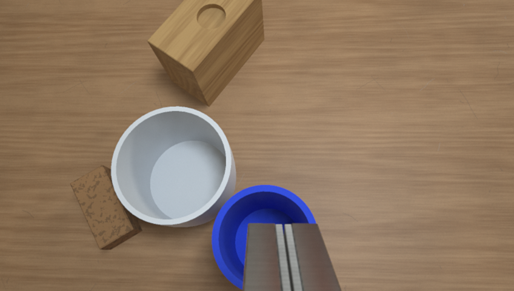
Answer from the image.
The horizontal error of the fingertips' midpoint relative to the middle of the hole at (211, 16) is 0.151 meters.
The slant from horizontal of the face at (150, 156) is 85 degrees.
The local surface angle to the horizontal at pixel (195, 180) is 0 degrees.
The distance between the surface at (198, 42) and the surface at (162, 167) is 0.094 meters.
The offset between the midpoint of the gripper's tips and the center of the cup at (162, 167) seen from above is 0.080 meters.
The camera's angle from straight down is 17 degrees.
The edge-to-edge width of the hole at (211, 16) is 0.019 meters.
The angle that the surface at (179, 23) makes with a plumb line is 90 degrees.
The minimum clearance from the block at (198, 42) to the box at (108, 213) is 0.081 meters.
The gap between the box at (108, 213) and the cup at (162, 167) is 0.012 meters.
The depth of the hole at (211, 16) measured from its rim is 0.004 meters.
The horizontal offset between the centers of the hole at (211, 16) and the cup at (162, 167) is 0.099 meters.
